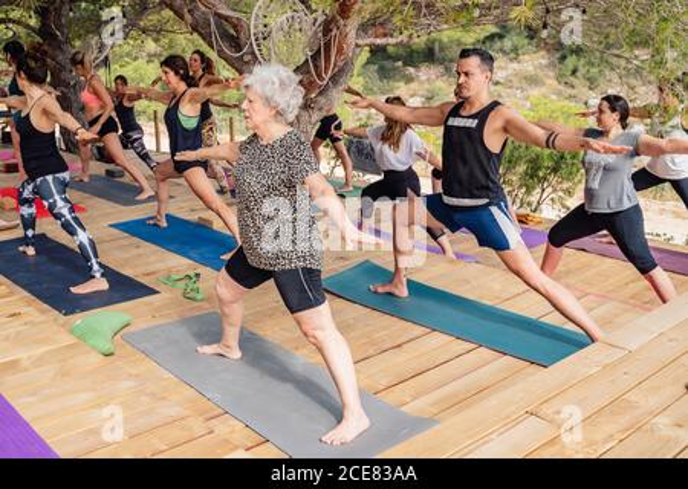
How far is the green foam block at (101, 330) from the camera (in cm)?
421.9
